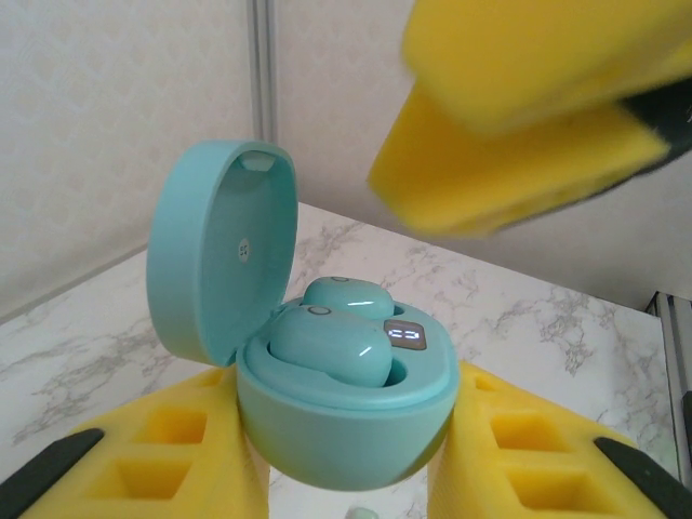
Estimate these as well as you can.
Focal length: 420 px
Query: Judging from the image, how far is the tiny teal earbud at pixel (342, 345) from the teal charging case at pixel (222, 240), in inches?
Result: ~1.3 in.
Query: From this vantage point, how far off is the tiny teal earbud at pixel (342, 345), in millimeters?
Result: ~65 mm.
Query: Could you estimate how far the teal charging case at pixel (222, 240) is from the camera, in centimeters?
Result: ~8.3 cm.
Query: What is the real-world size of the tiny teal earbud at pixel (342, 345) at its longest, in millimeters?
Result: ~21 mm.
